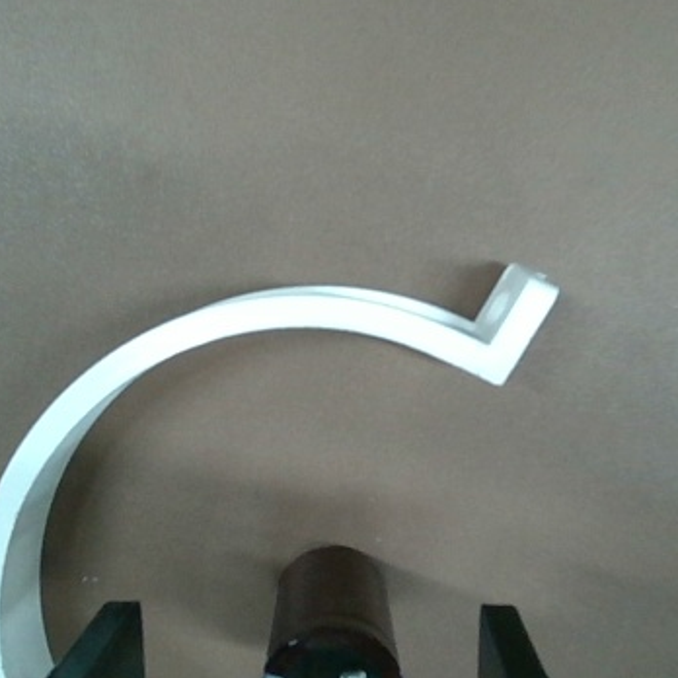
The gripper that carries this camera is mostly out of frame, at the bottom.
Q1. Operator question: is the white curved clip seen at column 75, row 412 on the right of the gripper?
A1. no

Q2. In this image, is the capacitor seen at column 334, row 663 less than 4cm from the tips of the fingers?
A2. yes

